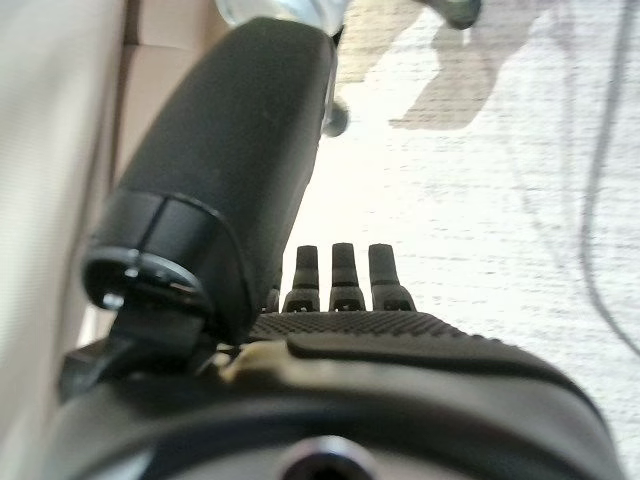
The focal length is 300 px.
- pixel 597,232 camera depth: 18.5 inches
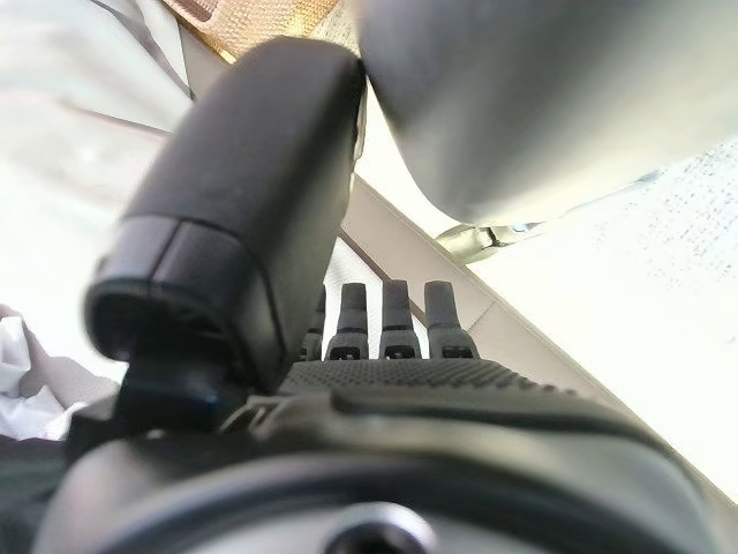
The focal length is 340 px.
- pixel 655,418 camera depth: 21.4 inches
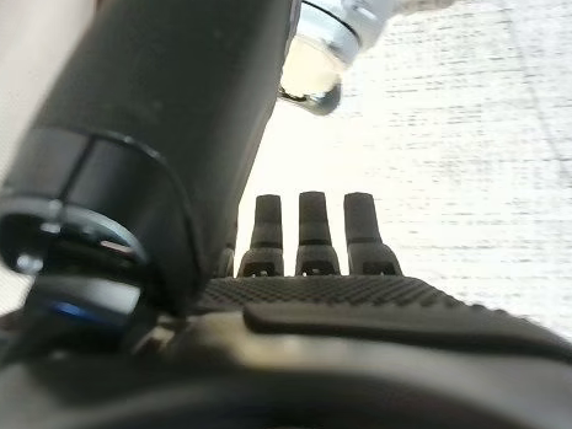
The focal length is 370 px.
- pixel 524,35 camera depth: 20.3 inches
